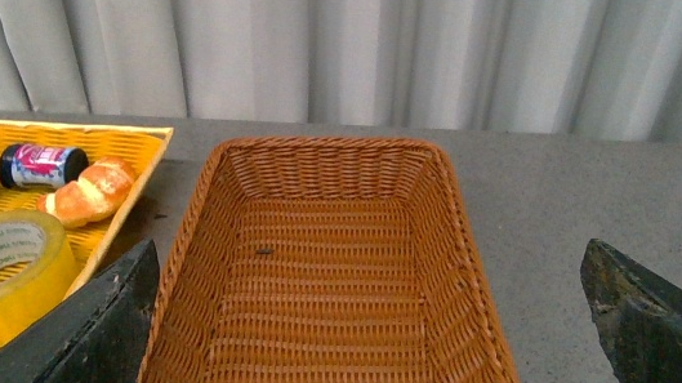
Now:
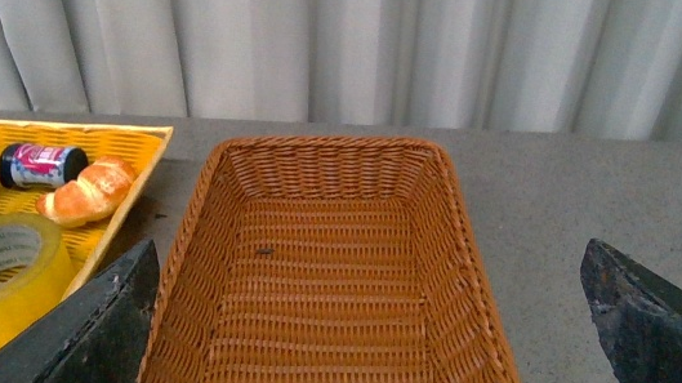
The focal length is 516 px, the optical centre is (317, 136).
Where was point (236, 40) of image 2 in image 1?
[236, 41]
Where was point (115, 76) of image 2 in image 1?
[115, 77]
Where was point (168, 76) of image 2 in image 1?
[168, 77]
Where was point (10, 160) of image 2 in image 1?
[11, 160]
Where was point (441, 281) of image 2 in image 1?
[440, 282]
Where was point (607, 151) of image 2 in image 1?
[606, 152]
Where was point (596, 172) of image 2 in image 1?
[595, 172]
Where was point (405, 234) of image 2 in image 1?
[404, 234]
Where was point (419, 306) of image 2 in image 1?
[419, 306]
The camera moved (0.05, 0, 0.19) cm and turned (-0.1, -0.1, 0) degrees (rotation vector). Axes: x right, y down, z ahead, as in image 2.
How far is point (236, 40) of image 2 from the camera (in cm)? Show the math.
In image 1: (236, 41)
Lens distortion: small
Corrected for the turn = (236, 41) rotated by (0.1, 0.1, 0) degrees = (237, 40)
Shift in x = 237 − 236 = 1 px, too small to triangulate
Estimated depth ≈ 67.1 cm
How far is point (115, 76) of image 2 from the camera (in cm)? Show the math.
In image 1: (115, 77)
Lens distortion: small
Corrected for the turn = (115, 77) rotated by (0.1, 0.1, 0) degrees = (116, 76)
Shift in x = 116 − 115 = 1 px, too small to triangulate
Estimated depth ≈ 69.7 cm
